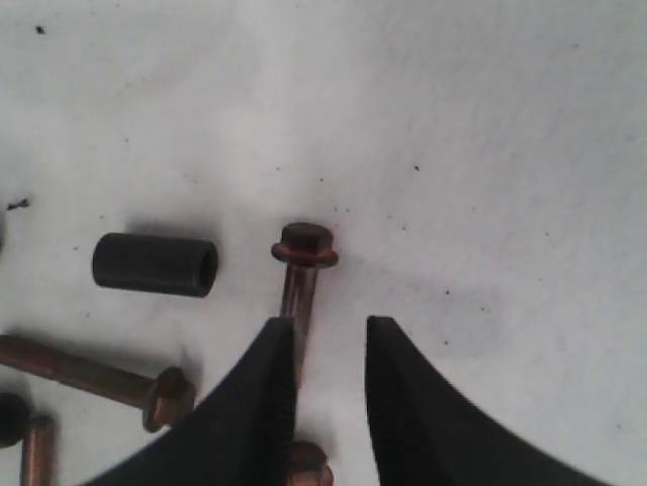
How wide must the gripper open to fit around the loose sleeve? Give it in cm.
Maybe 1.8 centimeters.
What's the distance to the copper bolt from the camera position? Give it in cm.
Estimated at 15.2 centimeters.
